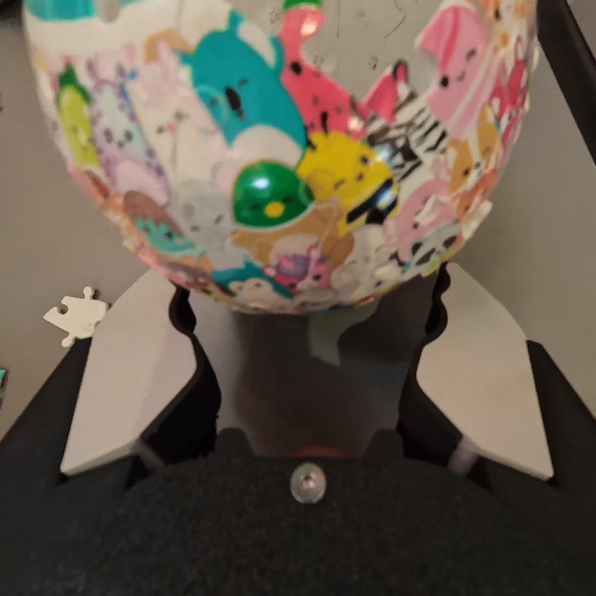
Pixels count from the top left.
**Depth reading at the spot at (557,234)?
A: 3.0 inches B: 5.4 inches C: 1.6 inches**
B

**How distant is the spot at (557,234) from the spot at (146,277)?
A: 13.9 inches B: 7.3 inches**
B

**In this picture, how far from the camera is the spot at (495,250)?
A: 0.7 inches B: 2.7 inches C: 5.6 inches D: 1.3 inches**
C

**Which is at less depth: the spot at (474,394) or the spot at (181,311)?
A: the spot at (181,311) B: the spot at (474,394)**
B

**What distance is the spot at (146,277) from the camera at?
A: 4.2 inches B: 6.3 inches**
A

**Which of these two is further from the camera: the spot at (315,17), the spot at (42,389)?
A: the spot at (42,389) B: the spot at (315,17)**
A

